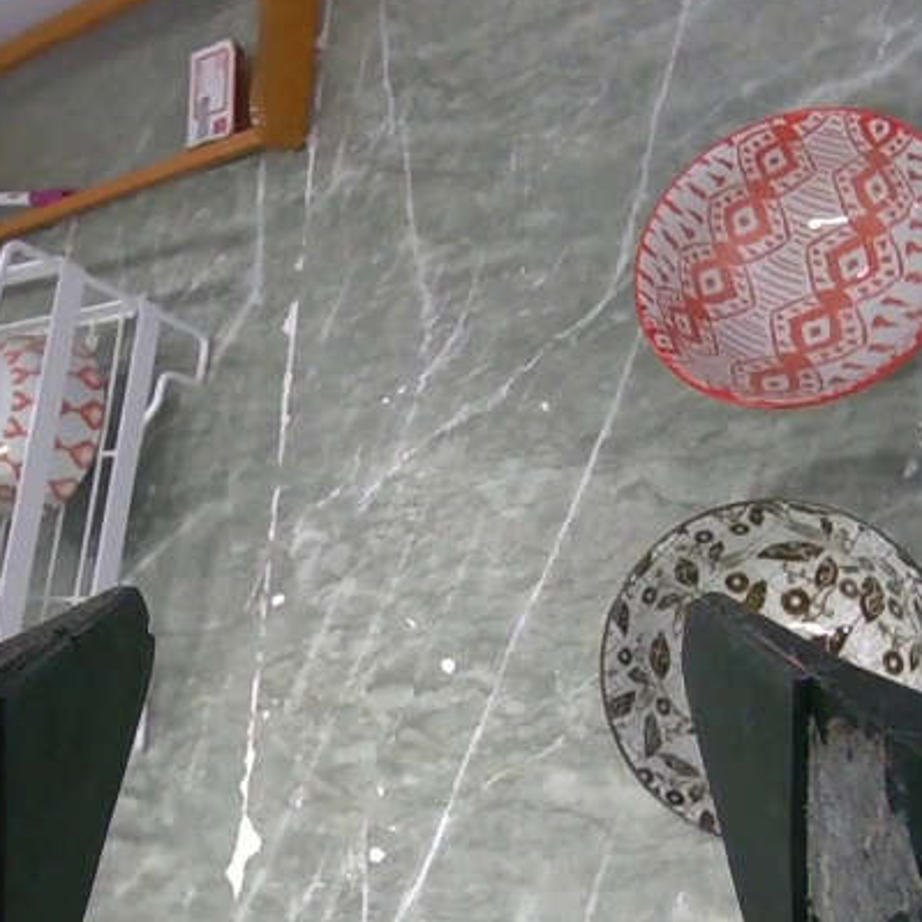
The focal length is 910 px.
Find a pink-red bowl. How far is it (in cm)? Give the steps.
Pixel: (805, 253)
Edges: (738, 130), (866, 386)
Size in pixels = √((866 − 738)² + (386 − 130)²) = 286 px
Physical size ≈ 11.2 cm
Distance from the camera = focal length × physical size ÷ size in pixels = 910 × 11.2 ÷ 286 = 35.6 cm
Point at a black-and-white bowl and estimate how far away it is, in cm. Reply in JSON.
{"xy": [798, 578], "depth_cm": 34.3}
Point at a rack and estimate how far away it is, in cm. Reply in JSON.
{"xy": [40, 440], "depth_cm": 45.7}
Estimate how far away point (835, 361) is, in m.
0.359
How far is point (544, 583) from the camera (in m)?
0.415
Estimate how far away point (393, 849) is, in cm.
42.2
